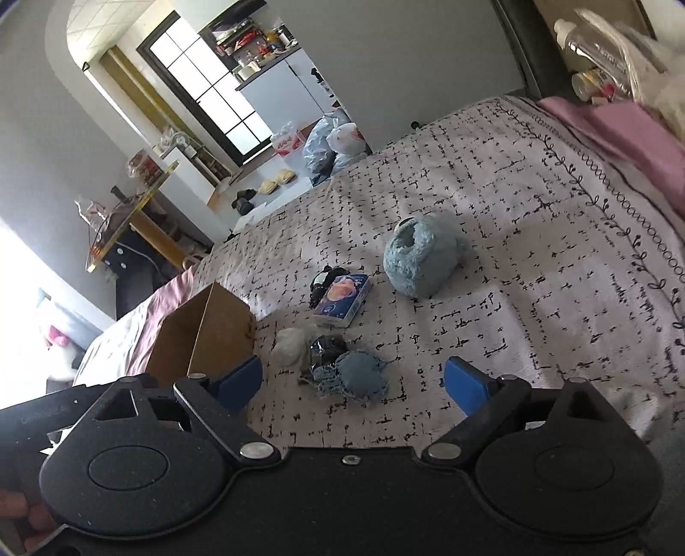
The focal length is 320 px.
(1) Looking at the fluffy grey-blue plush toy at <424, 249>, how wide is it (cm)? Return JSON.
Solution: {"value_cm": 7.7}
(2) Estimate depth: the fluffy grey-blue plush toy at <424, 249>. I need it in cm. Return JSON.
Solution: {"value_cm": 30.3}
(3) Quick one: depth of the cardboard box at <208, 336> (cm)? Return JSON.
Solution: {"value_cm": 37.3}
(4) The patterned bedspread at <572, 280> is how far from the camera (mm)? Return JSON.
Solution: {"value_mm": 247}
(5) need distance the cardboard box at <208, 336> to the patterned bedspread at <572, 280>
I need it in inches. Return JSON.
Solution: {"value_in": 16.3}
